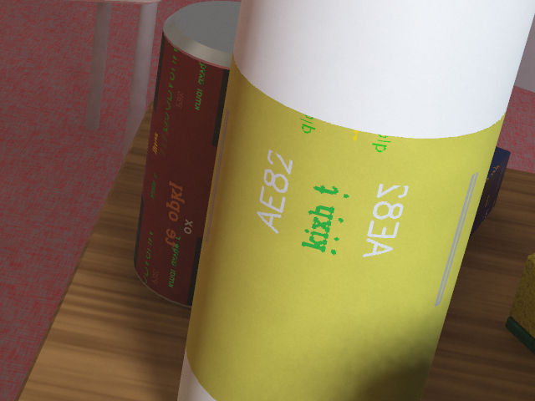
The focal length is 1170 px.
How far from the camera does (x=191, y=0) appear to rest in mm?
3113

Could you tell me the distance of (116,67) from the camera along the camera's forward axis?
2.670 metres

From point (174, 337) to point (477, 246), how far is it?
0.604ft

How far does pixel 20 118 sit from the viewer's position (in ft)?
7.813

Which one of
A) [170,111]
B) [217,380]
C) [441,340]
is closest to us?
[217,380]

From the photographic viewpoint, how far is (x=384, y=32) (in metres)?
0.316

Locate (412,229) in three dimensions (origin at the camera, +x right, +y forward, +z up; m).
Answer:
(0.044, 0.350, -0.009)

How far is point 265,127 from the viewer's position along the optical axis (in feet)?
1.133

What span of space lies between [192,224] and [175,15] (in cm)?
8.6

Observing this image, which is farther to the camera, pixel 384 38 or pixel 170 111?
pixel 170 111

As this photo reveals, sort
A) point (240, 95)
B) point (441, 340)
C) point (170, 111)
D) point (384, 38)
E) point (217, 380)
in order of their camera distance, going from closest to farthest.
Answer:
point (384, 38), point (240, 95), point (217, 380), point (170, 111), point (441, 340)

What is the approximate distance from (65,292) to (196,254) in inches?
2.45

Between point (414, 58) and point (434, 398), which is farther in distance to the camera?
point (434, 398)

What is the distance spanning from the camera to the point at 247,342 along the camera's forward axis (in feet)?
1.241

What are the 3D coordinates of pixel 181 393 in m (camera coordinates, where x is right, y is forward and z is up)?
(-0.031, 0.423, -0.070)

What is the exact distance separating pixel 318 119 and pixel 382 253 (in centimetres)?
4.8

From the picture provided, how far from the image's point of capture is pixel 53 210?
2.100 m

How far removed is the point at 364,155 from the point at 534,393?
20.7 cm

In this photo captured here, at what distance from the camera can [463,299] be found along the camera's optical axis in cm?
55.1

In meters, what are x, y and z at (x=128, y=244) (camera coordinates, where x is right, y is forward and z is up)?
(-0.065, 0.545, -0.021)

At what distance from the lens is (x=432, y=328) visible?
386 millimetres

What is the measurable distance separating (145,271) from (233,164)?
158 millimetres
